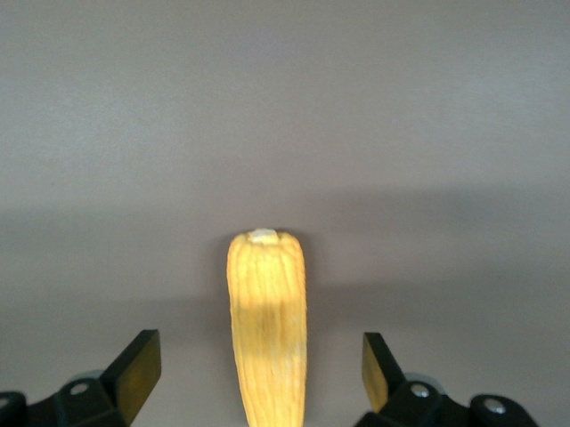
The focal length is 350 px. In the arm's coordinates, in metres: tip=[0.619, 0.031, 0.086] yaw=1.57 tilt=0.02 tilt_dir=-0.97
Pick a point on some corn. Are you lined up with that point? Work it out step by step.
Corn: pixel (267, 311)
Going straight down, the gripper lands at: (270, 303)
Gap right in the picture ~ -0.002 m
Gap up in the picture ~ -0.005 m
Picture right, in the arm's axes = (cos(yaw), sin(yaw)) = (cos(1.57), sin(1.57)) = (0.001, 1.000)
Picture up, in the arm's axes = (-sin(yaw), cos(yaw)) = (-1.000, 0.001)
Move = gap right * picture right + gap up * picture up = -0.002 * (0.001, 1.000) + (-0.005) * (-1.000, 0.001) = (0.005, -0.002) m
Target = tip + move = (0.619, 0.031) + (0.005, -0.002) = (0.624, 0.029) m
Distance to move = sqrt(0.005**2 + (-0.002)**2) = 0.005 m
Lined up (within 0.02 m)? 0.005 < 0.02, so yes
